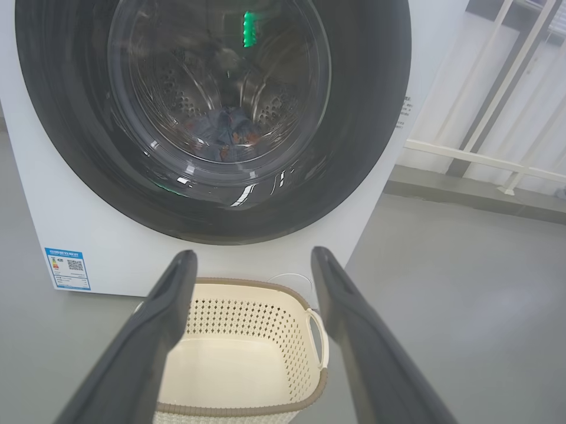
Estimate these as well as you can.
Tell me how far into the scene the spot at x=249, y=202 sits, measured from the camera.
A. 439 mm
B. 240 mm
A
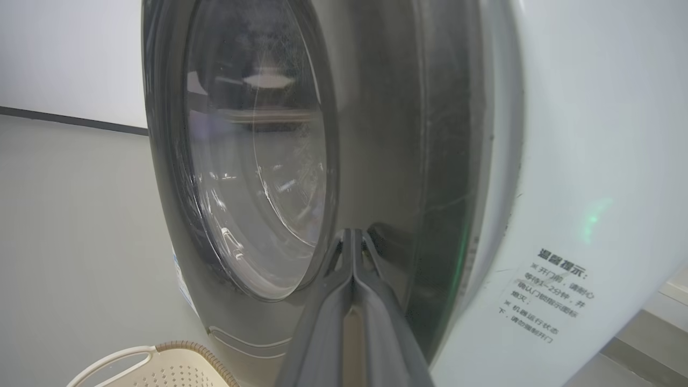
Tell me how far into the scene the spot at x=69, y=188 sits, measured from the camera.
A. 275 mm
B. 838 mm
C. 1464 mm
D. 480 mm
B
